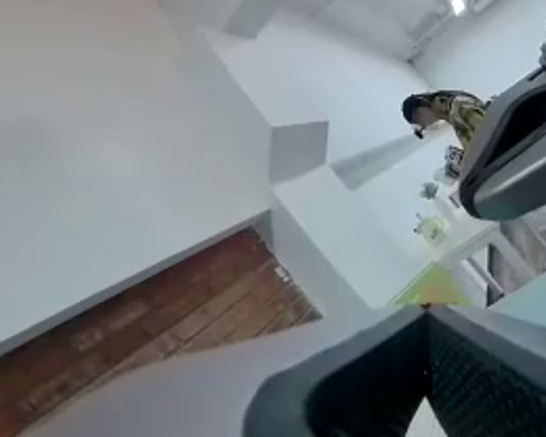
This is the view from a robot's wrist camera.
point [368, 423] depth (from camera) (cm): 9
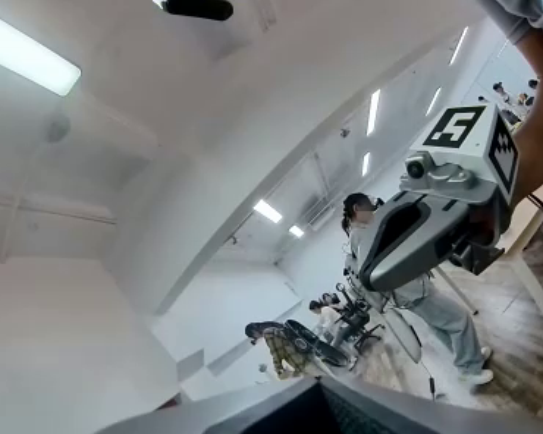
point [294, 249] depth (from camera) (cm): 518
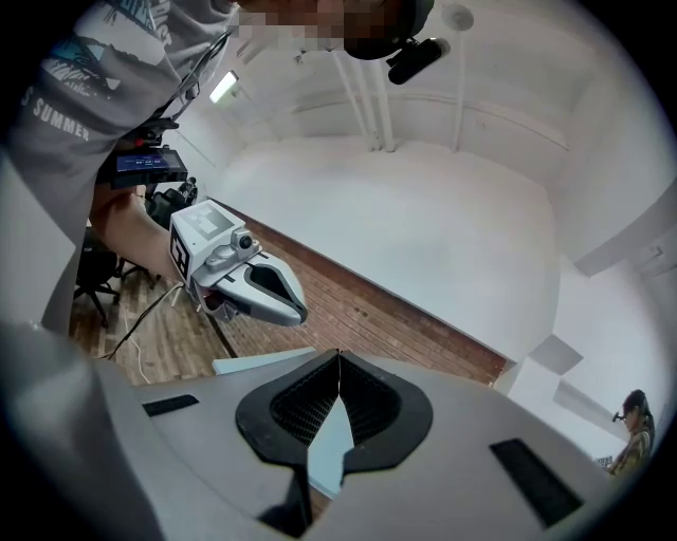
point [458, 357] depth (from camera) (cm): 80
